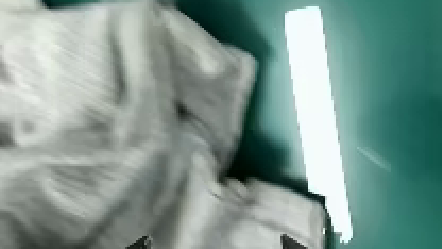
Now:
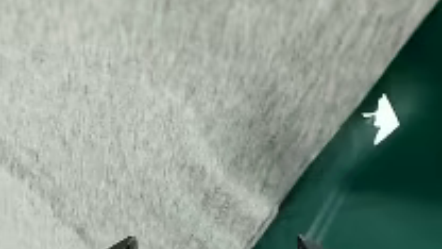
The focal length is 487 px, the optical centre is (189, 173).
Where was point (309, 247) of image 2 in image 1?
on the gripper
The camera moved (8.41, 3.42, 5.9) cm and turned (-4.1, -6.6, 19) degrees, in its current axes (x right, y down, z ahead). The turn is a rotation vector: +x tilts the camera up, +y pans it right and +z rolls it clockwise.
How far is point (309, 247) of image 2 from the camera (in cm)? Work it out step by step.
Match in image 1: it moves with the camera, so can't triangulate
Estimated depth ≈ 15.4 cm
